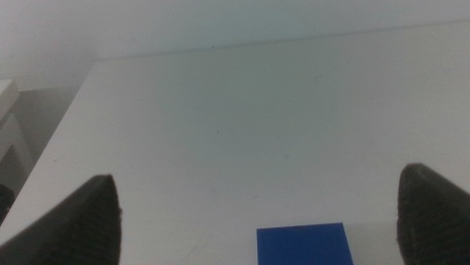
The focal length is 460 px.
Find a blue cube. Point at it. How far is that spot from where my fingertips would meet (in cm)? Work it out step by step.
Where the fingertips would meet: at (262, 205), depth ≈ 11.9 cm
Blue cube: at (304, 246), depth ≈ 25.5 cm
Forward = object depth - fingertip depth = 25.5 - 11.9 = 13.6 cm
Right of the fingertips ≈ 2.7 cm
Down from the fingertips ≈ 5.8 cm
Straight-line distance = sqrt(forward^2 + right^2 + down^2) = sqrt(13.6^2 + 2.7^2 + 5.8^2) = 15.0 cm
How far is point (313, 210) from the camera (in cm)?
35.1
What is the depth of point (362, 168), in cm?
38.7
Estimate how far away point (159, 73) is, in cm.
59.1
